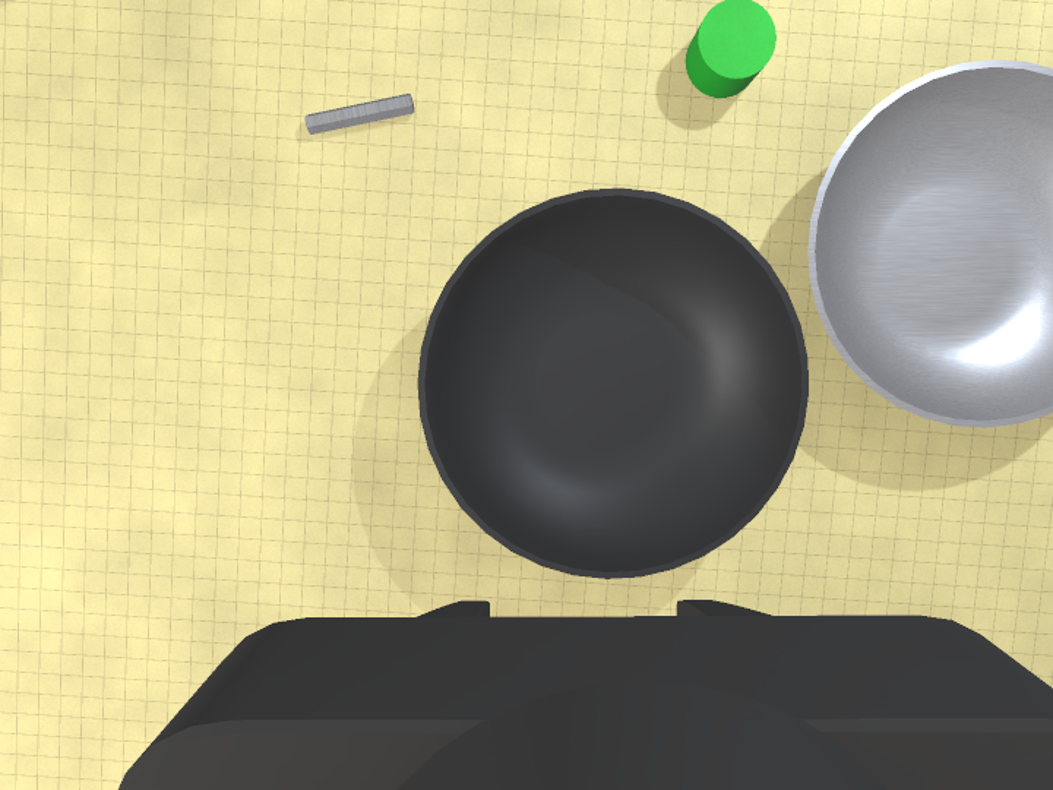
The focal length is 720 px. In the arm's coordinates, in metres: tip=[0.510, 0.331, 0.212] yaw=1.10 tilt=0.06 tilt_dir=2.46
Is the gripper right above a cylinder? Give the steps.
Cylinder: at (730, 47)
Spot straight below the gripper: (551, 463)
Error right in the picture ≈ 0.077 m
Error up in the picture ≈ 0.183 m
Picture right, in the arm's axes = (cos(yaw), sin(yaw)) = (cos(1.10), sin(1.10)) = (0.454, 0.891)
Picture up, in the arm's axes = (-sin(yaw), cos(yaw)) = (-0.891, 0.454)
Move = error right · picture right + error up · picture up = 0.077 · (0.454, 0.891) + 0.183 · (-0.891, 0.454) = (-0.128, 0.152) m
New position = tip + move = (0.510, 0.331) + (-0.128, 0.152) = (0.382, 0.483) m
Distance to move = √((-0.128)² + 0.152²) = 0.199 m
Lined up (within 0.02 m)? 0.199 ≥ 0.02, so no
